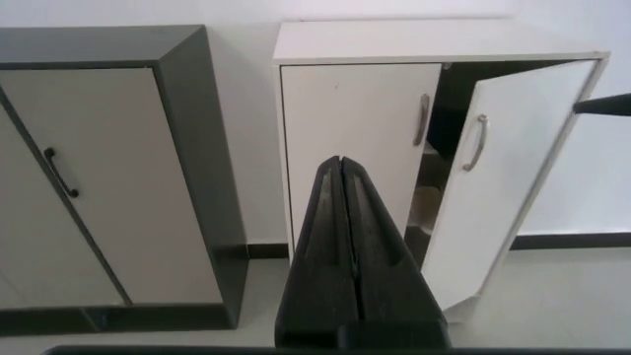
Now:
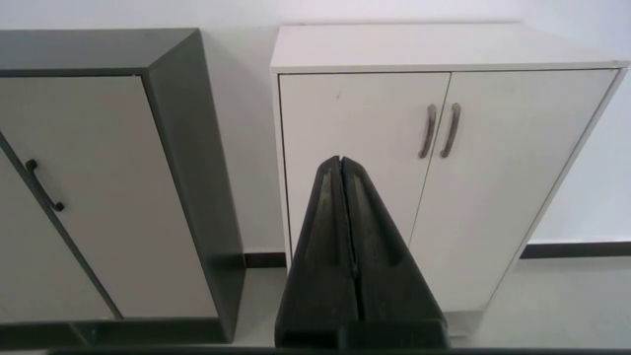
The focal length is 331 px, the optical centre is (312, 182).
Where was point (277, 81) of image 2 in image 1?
[279, 72]
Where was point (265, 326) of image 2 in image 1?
[268, 315]
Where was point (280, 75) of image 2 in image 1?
[282, 66]
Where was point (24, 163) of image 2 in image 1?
[42, 151]
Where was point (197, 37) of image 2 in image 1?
[203, 33]
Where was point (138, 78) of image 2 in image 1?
[149, 70]
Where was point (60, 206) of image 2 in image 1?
[75, 193]
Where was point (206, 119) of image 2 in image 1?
[211, 112]
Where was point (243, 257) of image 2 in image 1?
[246, 248]
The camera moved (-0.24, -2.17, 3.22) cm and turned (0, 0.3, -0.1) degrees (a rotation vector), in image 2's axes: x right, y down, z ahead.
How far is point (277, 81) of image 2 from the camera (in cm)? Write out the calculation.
Match in image 1: (279, 72)
Lens distortion: small
Without the rotation = (279, 72) rotated by (0, -0.3, 0.1) degrees = (277, 72)
Parallax in y = 72 - 81 = -9 px, too small to triangulate
Depth ≈ 44.8 cm
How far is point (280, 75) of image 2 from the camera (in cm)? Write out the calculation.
Match in image 1: (282, 66)
Lens distortion: small
Without the rotation = (282, 66) rotated by (0, -0.3, 0.1) degrees = (280, 66)
Parallax in y = 66 - 75 = -9 px, too small to triangulate
Depth ≈ 44.5 cm
